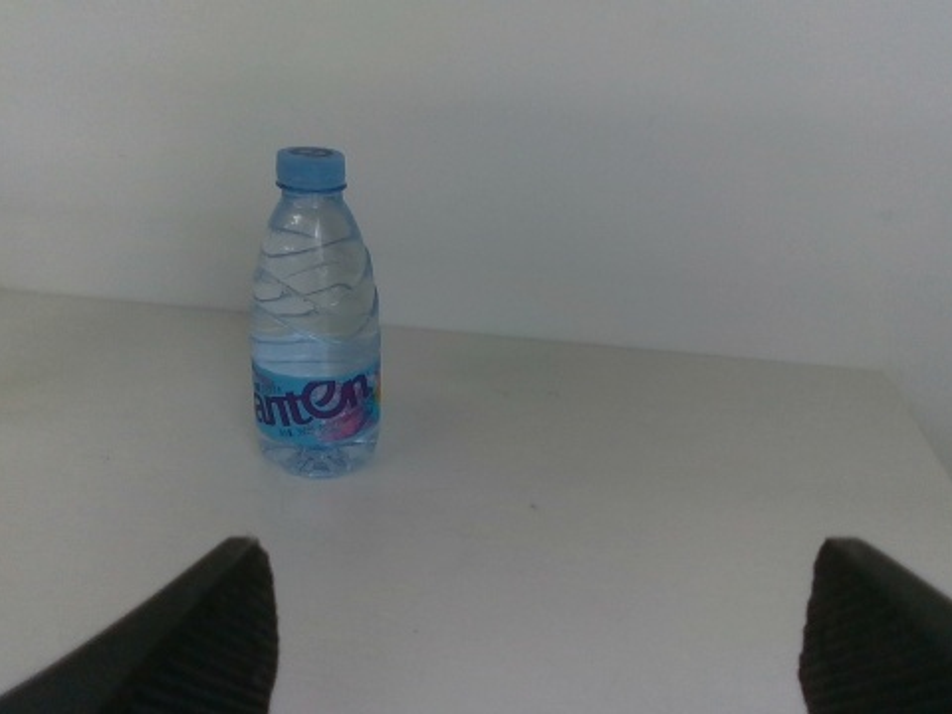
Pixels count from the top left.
| viewer distance to the bottle near 316,306 | 44.4cm. |
| the bottle near 316,306 grasp width | 6.4cm. |
| measured distance the blue cap near 308,165 to the bottle near 316,306 | 6.8cm. |
| the bottle near 316,306 tip-to-tip length | 17.1cm. |
